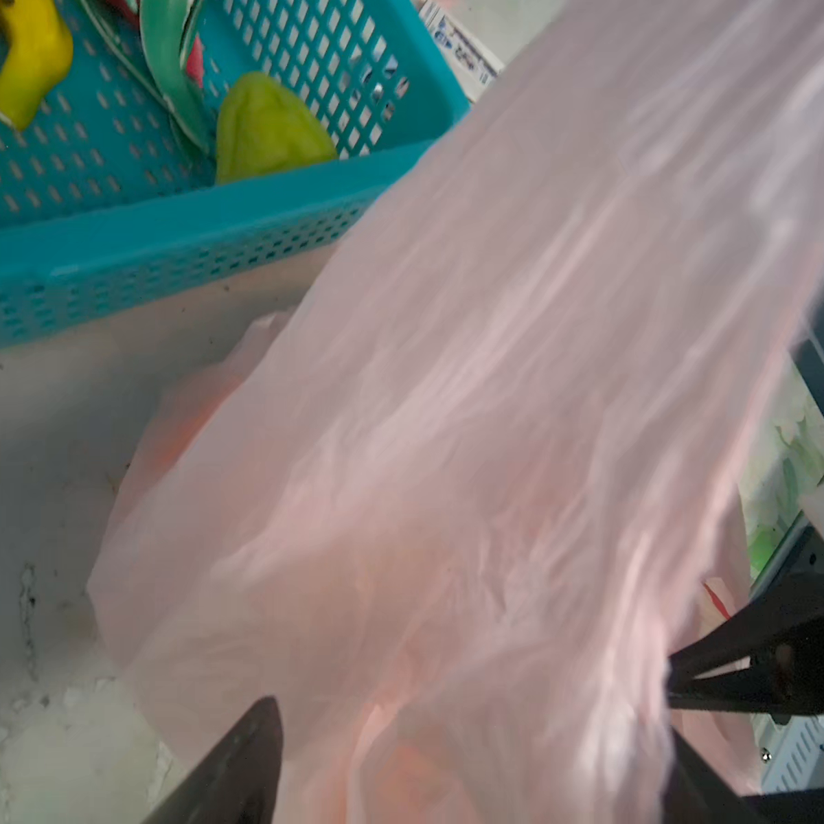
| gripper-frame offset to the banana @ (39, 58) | Left: 19.2 cm, up: 14.6 cm, forward: 22.1 cm. |
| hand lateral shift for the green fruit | Left: 7.9 cm. |
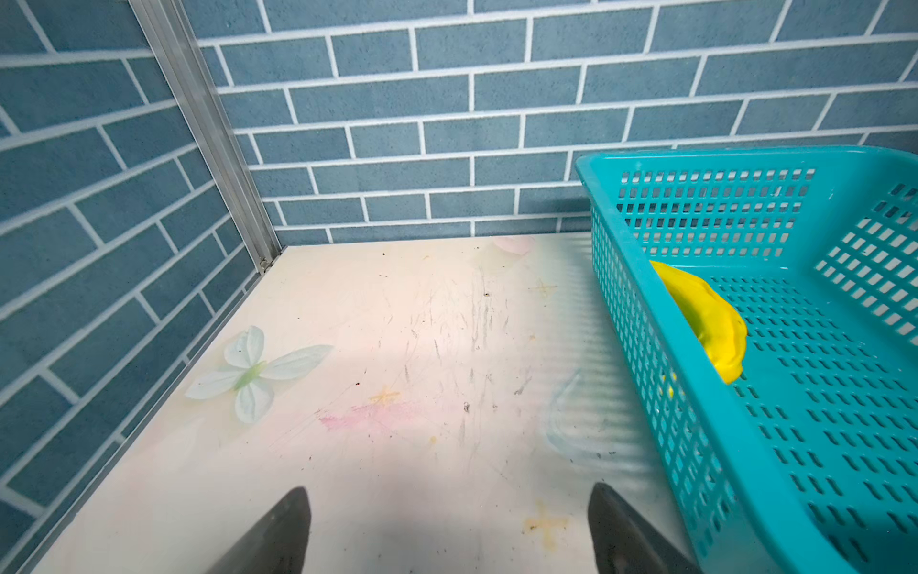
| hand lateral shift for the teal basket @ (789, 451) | Right: 21.5 cm. |
